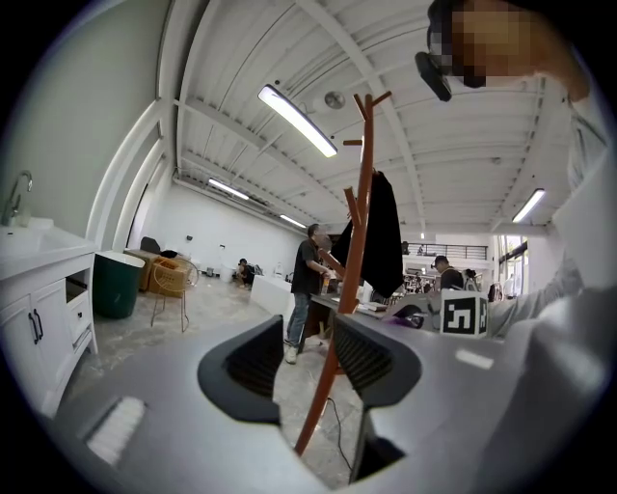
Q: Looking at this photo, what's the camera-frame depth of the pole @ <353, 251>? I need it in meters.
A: 0.300m
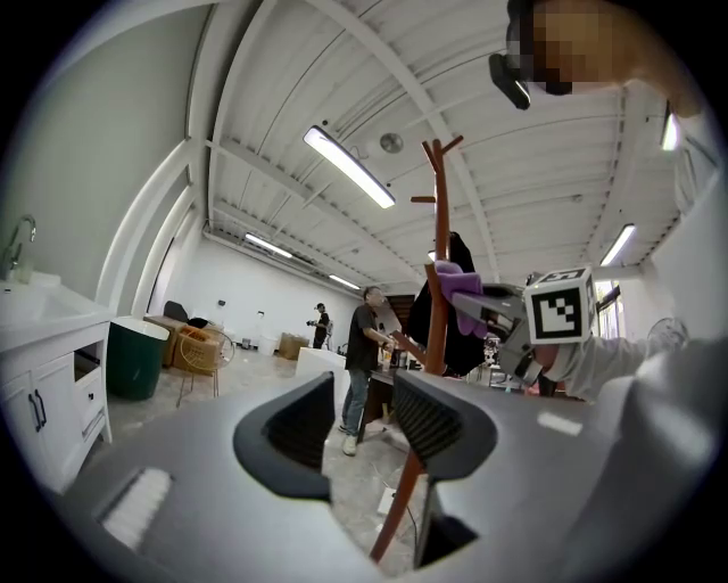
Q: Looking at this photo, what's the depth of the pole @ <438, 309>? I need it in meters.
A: 0.301m
